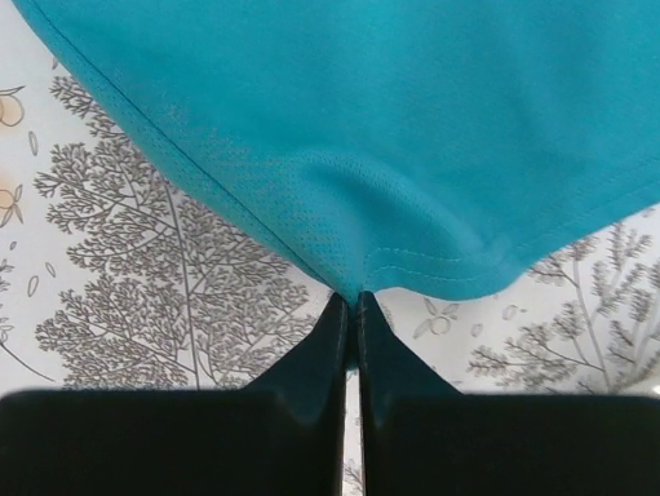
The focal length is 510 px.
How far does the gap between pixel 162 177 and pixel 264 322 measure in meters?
0.07

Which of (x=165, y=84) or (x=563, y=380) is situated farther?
(x=563, y=380)

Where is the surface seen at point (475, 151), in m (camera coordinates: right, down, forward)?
(0.052, -0.034, 0.177)

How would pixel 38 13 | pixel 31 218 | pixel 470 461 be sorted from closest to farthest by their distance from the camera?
pixel 470 461, pixel 38 13, pixel 31 218

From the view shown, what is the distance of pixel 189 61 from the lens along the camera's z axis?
0.16 meters

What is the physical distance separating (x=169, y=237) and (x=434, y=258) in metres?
0.10

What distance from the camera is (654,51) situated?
165mm

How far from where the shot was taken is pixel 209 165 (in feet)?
0.51

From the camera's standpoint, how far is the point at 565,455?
0.03m

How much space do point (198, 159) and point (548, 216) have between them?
0.13 metres

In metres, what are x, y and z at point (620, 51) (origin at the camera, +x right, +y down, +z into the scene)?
(0.099, -0.067, 0.165)

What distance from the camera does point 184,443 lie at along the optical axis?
0.106ft

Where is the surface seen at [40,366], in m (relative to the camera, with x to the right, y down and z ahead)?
(-0.112, 0.046, 0.202)

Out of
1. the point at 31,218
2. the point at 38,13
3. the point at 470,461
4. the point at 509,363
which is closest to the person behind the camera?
the point at 470,461

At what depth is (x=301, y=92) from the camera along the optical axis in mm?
164

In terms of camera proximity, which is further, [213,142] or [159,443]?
[213,142]

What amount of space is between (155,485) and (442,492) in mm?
17

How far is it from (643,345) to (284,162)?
6.96 inches

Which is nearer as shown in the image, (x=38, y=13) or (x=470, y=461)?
(x=470, y=461)

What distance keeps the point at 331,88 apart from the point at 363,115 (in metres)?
0.01

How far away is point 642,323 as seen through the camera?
21.1cm

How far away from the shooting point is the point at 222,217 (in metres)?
0.18

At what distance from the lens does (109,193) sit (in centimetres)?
17.6
